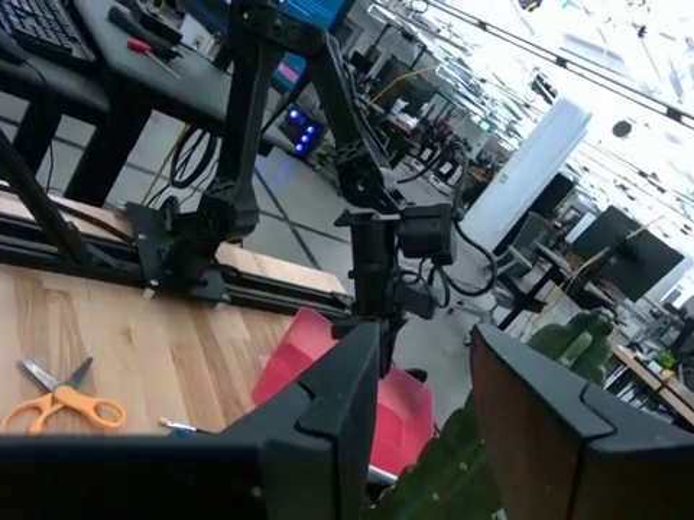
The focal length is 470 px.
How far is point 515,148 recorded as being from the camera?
5.335 meters

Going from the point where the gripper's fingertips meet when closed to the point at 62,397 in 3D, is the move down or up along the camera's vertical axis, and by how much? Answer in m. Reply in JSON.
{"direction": "down", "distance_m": 0.112}

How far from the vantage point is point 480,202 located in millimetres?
5265

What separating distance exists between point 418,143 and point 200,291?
16.286 ft

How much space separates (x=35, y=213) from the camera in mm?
549

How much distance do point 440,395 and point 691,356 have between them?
178.3cm

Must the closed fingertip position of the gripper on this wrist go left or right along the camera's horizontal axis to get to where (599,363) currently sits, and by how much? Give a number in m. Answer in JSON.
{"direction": "right", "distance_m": 0.145}

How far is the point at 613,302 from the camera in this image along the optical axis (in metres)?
3.104

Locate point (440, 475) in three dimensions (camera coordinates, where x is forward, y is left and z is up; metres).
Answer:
(0.320, -0.065, -0.150)

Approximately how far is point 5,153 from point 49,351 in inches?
8.06

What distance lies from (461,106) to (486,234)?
4.998 ft

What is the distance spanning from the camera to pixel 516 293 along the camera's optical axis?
12.062ft

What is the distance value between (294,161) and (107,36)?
423.7 centimetres

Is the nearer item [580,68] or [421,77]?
[580,68]

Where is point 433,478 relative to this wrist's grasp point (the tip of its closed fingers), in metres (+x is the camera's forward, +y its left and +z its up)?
(0.216, -0.042, -0.134)

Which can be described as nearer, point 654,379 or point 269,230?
point 654,379

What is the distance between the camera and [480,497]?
1.006 feet

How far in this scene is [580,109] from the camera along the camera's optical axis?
4707 mm

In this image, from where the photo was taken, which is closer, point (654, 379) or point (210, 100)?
point (210, 100)

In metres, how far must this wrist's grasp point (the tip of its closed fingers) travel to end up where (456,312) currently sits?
4.264

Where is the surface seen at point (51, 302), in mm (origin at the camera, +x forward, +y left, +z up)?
(555, 334, -48)

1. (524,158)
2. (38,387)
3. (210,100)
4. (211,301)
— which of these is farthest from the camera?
(524,158)

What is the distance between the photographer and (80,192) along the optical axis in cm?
105.3

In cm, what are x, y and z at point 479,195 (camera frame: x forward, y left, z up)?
(544.7, -156.4, 75.9)

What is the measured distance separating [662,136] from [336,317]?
16.205 feet

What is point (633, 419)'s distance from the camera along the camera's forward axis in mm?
59

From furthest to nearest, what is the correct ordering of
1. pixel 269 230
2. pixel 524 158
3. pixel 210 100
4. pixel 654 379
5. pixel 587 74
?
pixel 524 158
pixel 587 74
pixel 269 230
pixel 654 379
pixel 210 100
